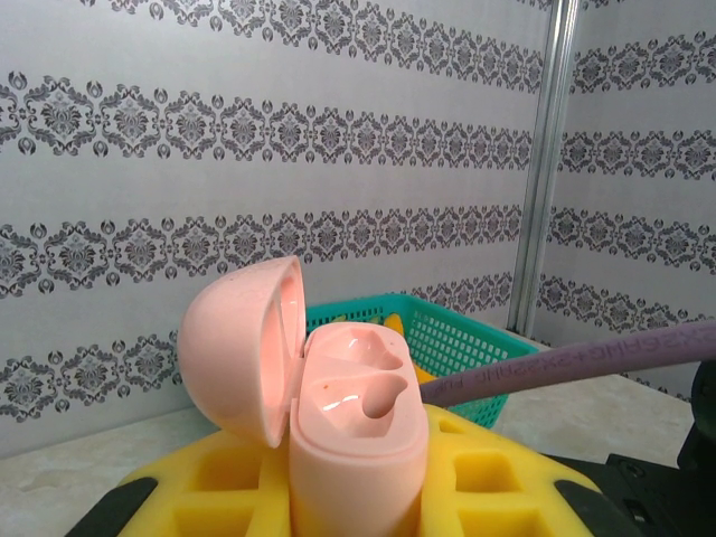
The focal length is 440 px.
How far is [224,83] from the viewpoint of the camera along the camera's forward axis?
1.602ft

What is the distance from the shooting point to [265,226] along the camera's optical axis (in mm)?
557

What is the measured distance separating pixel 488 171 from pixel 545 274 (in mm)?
246

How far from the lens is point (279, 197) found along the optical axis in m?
0.559

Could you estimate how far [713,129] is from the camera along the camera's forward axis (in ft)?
2.038

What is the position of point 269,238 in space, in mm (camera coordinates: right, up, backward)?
(-104, 43, -564)

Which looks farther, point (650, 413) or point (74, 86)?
point (650, 413)

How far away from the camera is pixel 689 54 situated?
2.082 feet

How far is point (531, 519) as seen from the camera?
0.188 ft

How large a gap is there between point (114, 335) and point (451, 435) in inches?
19.47

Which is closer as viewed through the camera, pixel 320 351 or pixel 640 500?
pixel 320 351

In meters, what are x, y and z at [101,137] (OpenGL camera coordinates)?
(-0.248, 0.134, -0.433)

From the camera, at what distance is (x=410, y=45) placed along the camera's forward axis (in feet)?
2.027

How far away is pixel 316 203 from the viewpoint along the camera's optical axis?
1.939 feet

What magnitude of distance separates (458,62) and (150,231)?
514 millimetres

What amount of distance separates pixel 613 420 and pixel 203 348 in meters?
0.642

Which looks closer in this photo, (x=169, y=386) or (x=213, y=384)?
(x=213, y=384)
